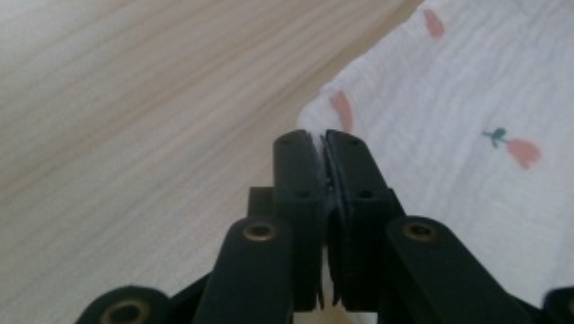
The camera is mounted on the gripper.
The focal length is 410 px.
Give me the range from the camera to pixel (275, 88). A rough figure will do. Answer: The range from the camera to pixel (275, 88) is 0.17 m.
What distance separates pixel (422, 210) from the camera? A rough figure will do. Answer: Looking through the camera, pixel (422, 210) is about 0.15 m away.
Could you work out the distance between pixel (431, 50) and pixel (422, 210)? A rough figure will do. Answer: The actual distance between pixel (431, 50) and pixel (422, 210) is close to 0.09 m.
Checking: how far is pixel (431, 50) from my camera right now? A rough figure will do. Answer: The camera is separated from pixel (431, 50) by 0.20 m.
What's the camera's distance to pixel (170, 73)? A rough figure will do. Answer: The camera's distance to pixel (170, 73) comes out to 0.16 m.
